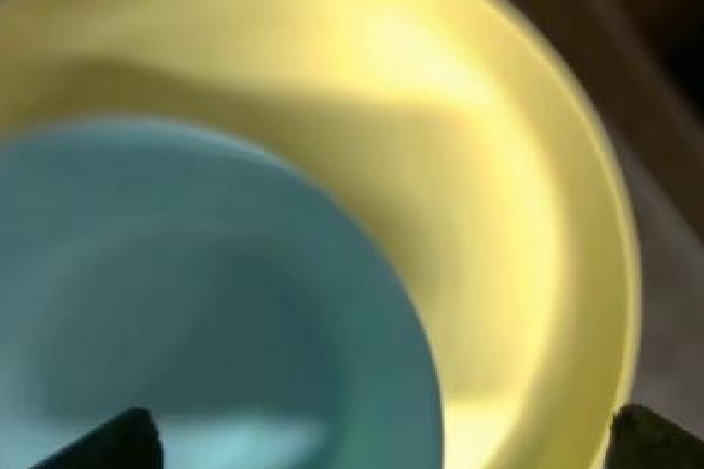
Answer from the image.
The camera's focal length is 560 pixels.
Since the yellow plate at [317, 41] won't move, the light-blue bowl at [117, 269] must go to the right in the image to meet it.
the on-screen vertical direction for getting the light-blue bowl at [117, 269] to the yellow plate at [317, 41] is up
